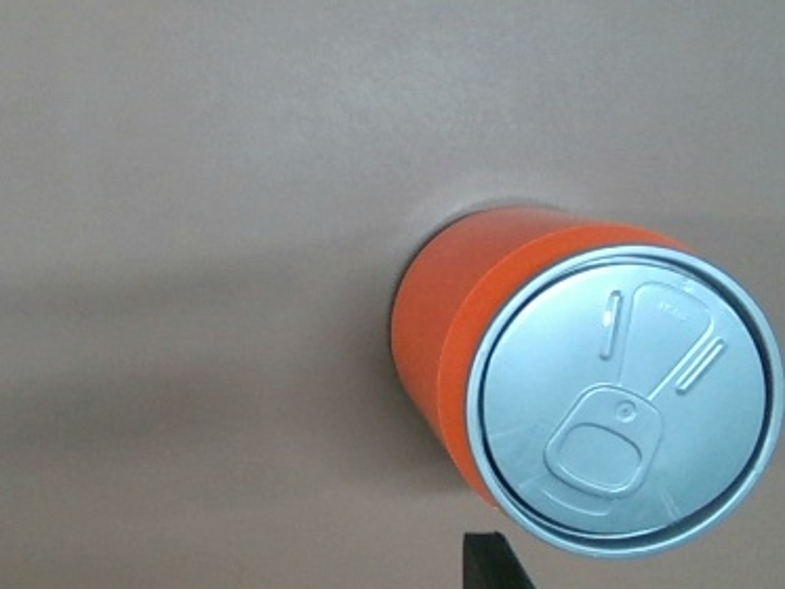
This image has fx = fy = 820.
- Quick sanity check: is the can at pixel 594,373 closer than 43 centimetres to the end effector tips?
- Yes
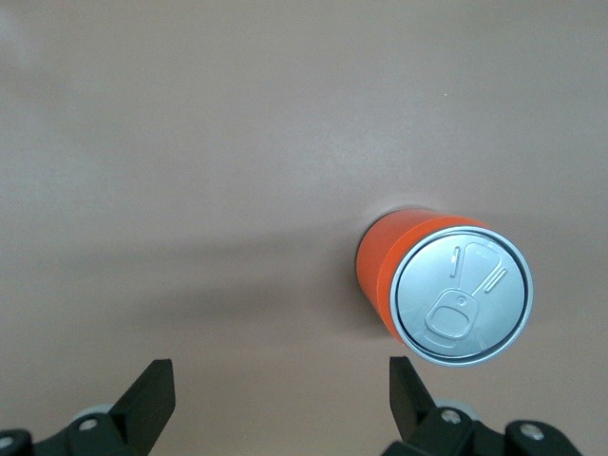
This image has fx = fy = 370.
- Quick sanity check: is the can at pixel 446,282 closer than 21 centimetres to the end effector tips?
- No
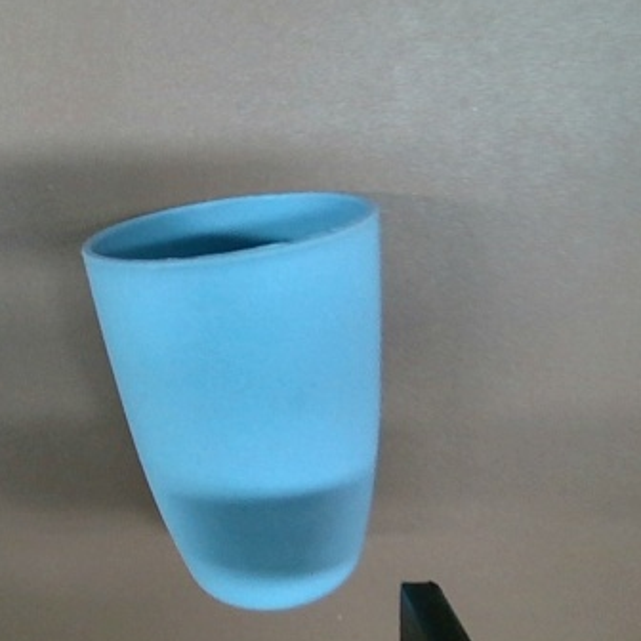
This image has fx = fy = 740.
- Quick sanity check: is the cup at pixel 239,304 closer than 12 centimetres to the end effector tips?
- Yes
